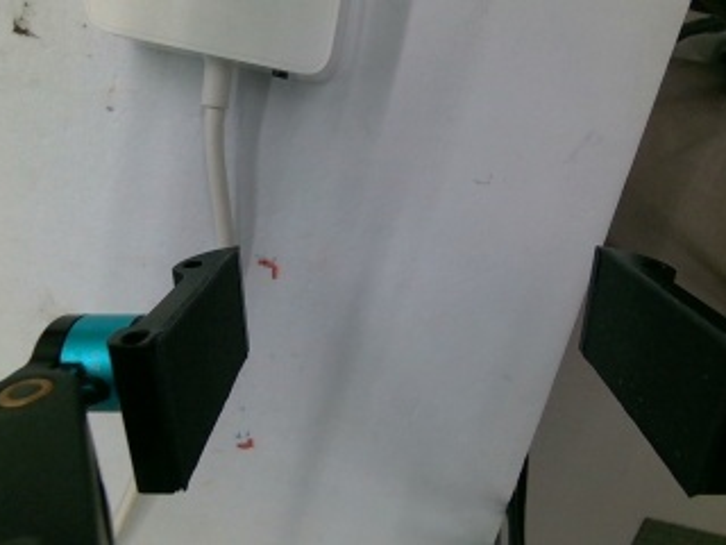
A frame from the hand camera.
Estimate the distance that separates the spot at pixel (96, 144) and the spot at pixel (661, 210). Report lengths in cm. Leave out the unit.

34.4

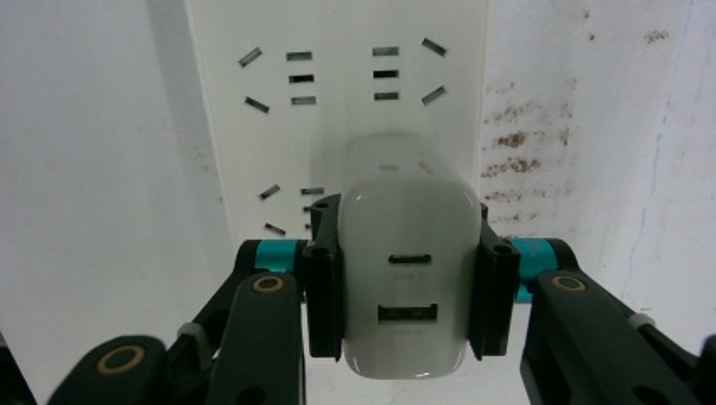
Estimate the distance that separates the spot at pixel (289, 80) and the spot at pixel (215, 314). Report lengths in cm. Leave out the unit.

7.0

